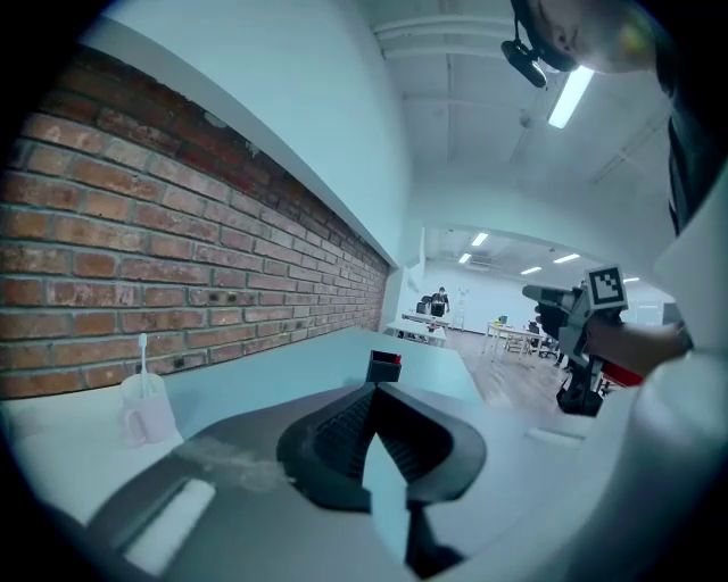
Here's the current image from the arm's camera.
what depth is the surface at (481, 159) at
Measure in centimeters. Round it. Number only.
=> 180
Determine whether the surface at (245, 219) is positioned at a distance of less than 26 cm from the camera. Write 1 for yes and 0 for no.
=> 0
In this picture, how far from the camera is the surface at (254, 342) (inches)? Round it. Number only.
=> 21
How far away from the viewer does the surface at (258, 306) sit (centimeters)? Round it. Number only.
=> 54
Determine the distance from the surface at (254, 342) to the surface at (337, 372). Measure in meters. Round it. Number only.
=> 0.32
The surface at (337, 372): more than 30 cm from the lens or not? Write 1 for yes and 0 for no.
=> 1
